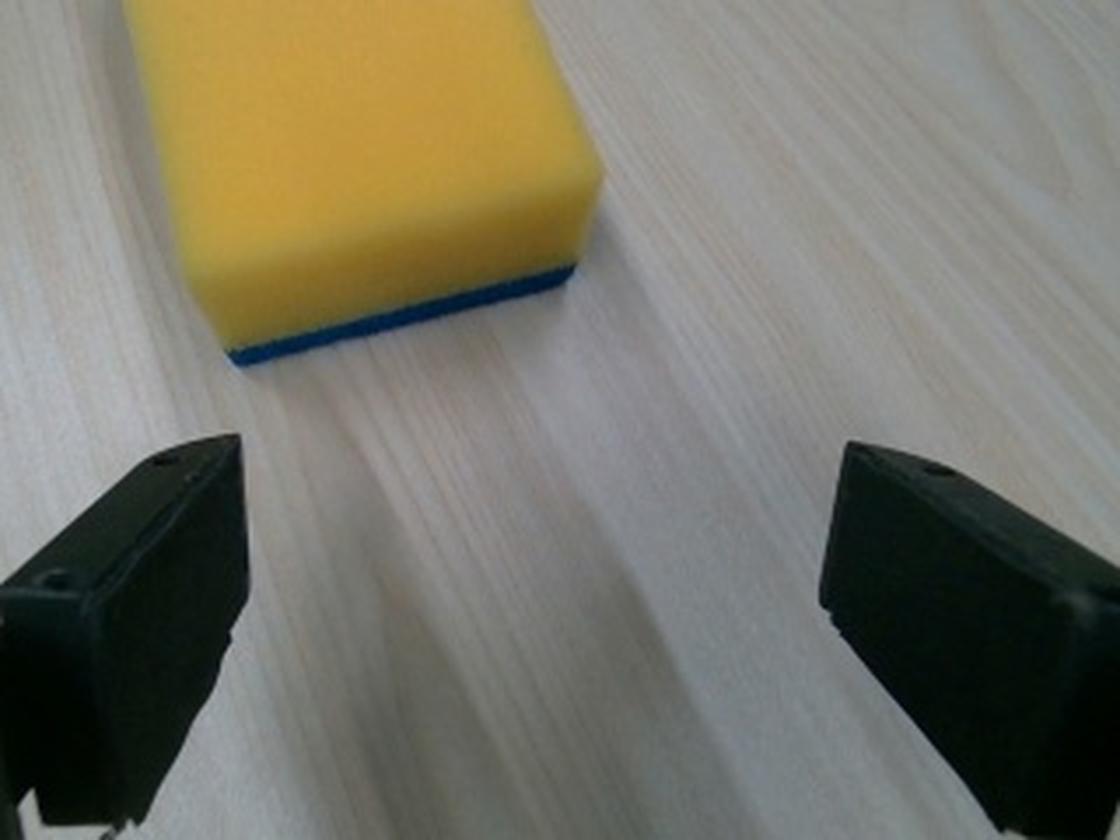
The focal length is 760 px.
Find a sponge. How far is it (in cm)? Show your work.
Position in the image: (358, 148)
Edge pixels: (167, 186), (567, 98)
Apparent size = √((567 − 167)² + (186 − 98)²) = 410 px
True size ≈ 6.7 cm
Distance from the camera = focal length × true size / apparent size = 760 × 6.7 / 410 = 12.4 cm
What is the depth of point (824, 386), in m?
0.15
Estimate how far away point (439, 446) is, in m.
0.14
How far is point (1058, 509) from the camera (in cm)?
14.2
